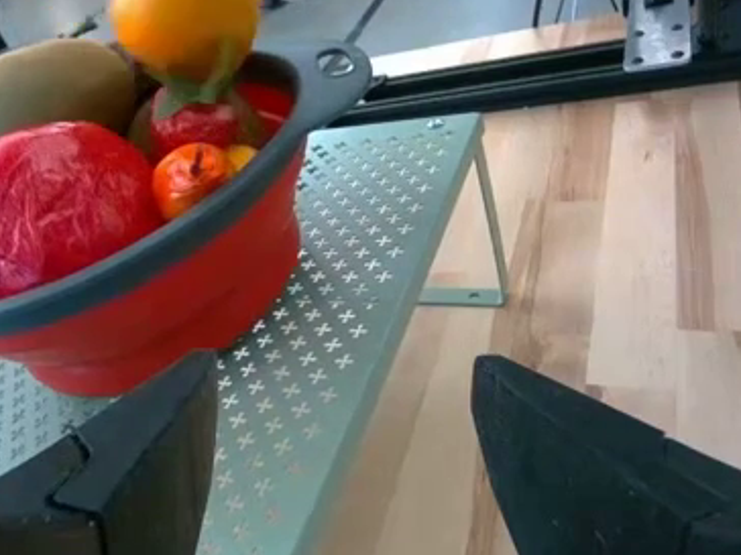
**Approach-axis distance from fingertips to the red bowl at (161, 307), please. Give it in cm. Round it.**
About 11 centimetres

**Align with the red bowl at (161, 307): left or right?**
Left

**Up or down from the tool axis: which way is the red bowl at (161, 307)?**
Down

